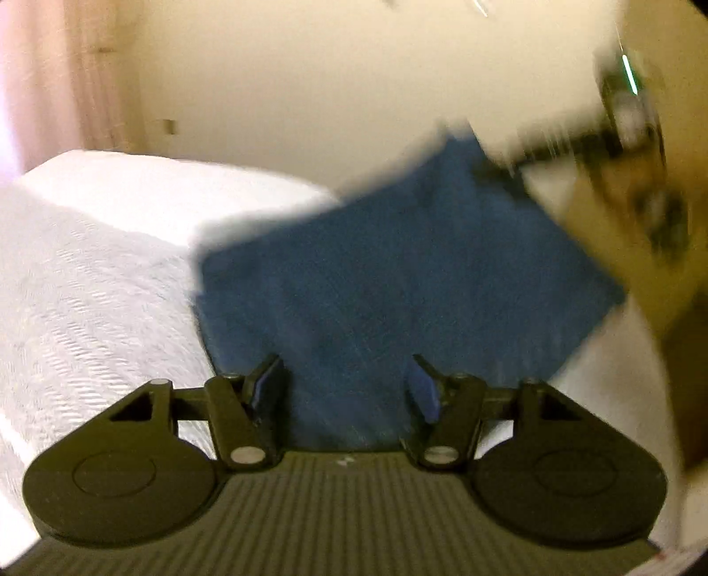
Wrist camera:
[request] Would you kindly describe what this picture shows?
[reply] A wrist-camera view shows a black gripper in front of a dark blue piece of cloth over a pale bed-like surface, with another blurry robotic arm holding the cloth at the upper right.
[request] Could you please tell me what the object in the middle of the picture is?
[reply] It is a dark blue piece of cloth.
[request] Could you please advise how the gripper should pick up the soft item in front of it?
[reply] Pinch an edge and lift gently.
[request] Which lies at the greater depth: the spot at pixel (304,104) or the spot at pixel (90,317)?
[reply] The spot at pixel (304,104).
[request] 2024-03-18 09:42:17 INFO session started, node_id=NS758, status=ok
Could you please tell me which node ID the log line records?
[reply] NS758
